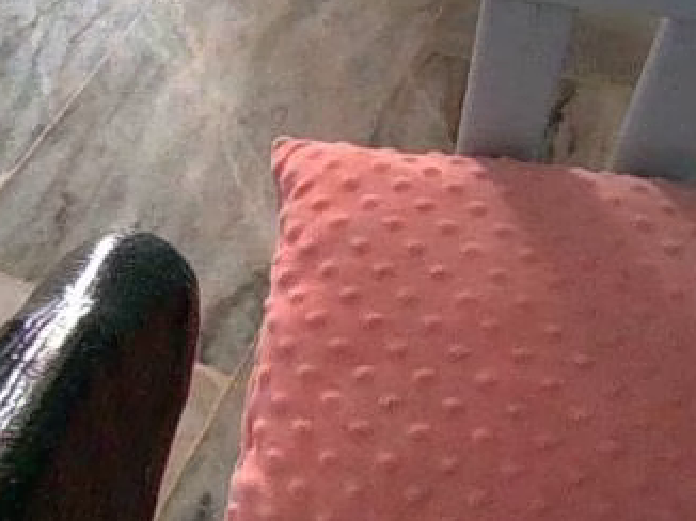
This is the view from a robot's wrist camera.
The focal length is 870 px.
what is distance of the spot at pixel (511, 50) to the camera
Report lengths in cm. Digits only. 40.8
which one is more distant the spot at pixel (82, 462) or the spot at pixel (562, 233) spot at pixel (562, 233)
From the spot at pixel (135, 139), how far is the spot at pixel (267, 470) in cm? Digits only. 52.1
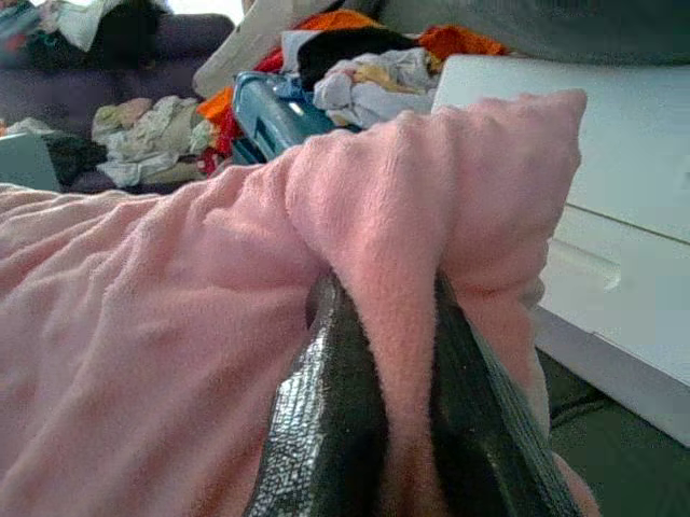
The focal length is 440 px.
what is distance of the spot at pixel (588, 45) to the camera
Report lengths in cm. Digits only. 31.9
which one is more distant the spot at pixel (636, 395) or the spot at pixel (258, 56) spot at pixel (258, 56)
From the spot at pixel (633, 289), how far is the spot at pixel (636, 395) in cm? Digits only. 13.0
